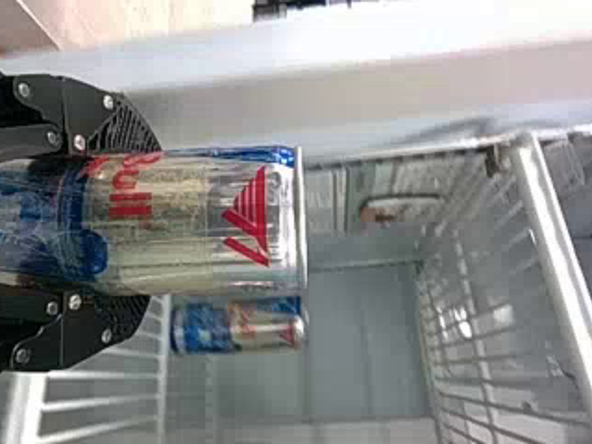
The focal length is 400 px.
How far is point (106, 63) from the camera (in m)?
0.213
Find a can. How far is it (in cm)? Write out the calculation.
Pixel: (258, 324)
Opposite edges: (171, 331), (306, 321)
Size in the image = sqrt((306 - 171)**2 + (331 - 321)**2) = 135 px
Real size ~ 12.8 cm
Distance from the camera = focal length * real size / size in the image = 400 * 12.8 / 135 = 37.9 cm
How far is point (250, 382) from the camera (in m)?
0.523
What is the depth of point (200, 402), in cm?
48.5
